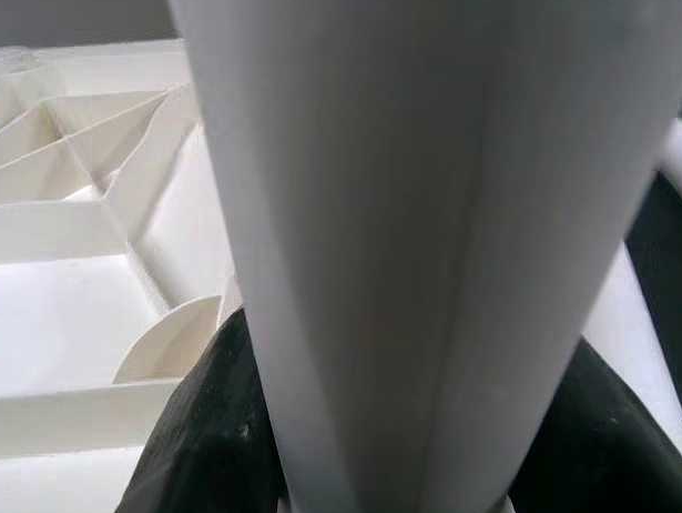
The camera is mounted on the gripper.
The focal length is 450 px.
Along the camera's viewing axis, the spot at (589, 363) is 2.5 inches out.
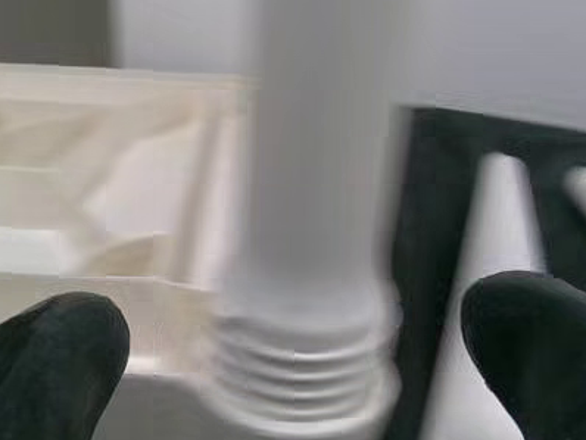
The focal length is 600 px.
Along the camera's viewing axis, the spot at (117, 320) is 3.8 inches out.
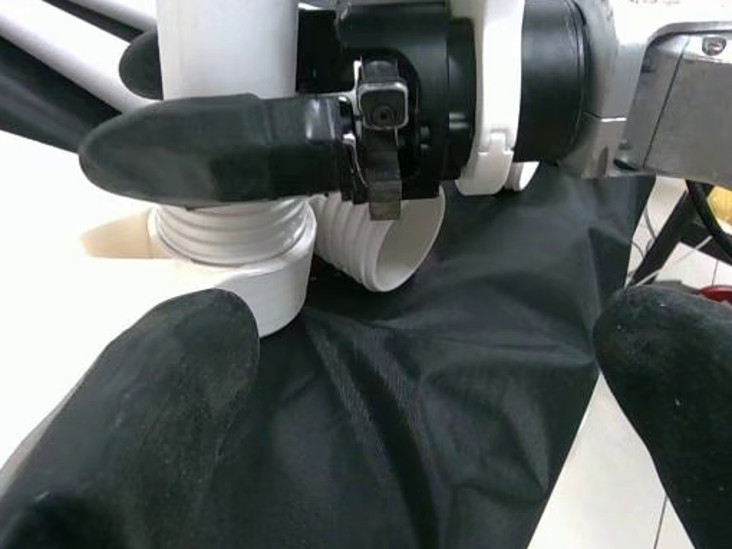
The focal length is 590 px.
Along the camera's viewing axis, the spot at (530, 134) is 6.2 inches out.
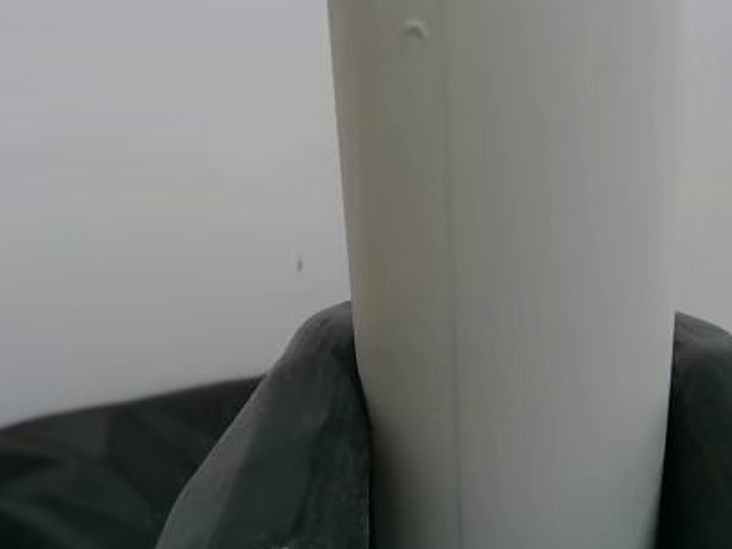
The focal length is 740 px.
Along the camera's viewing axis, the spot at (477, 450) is 2.6 inches out.
